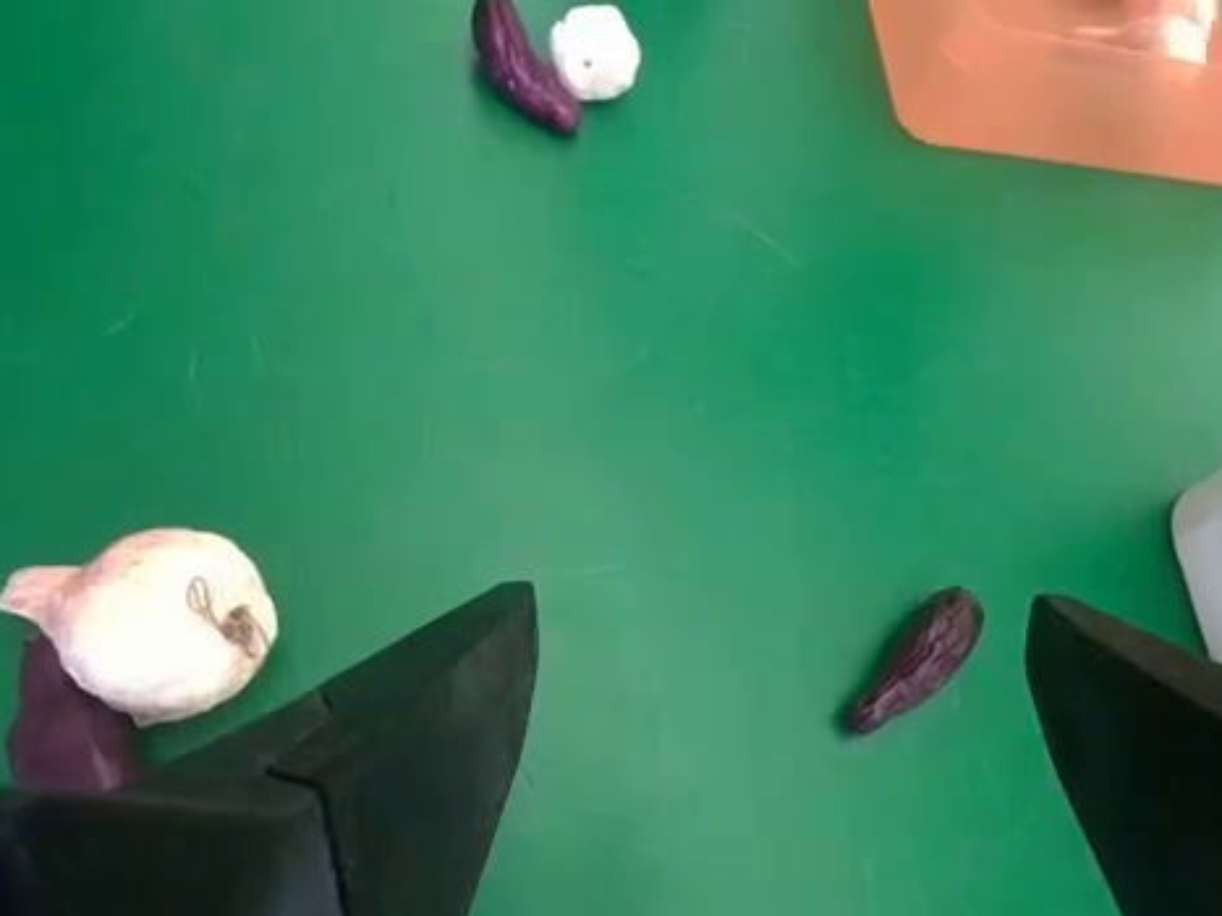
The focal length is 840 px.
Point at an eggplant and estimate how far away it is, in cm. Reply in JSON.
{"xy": [938, 632], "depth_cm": 26.4}
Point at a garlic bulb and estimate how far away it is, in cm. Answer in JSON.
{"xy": [153, 616], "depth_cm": 18.4}
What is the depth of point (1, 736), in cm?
20.1
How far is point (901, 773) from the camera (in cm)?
26.0
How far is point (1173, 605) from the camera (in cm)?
31.5
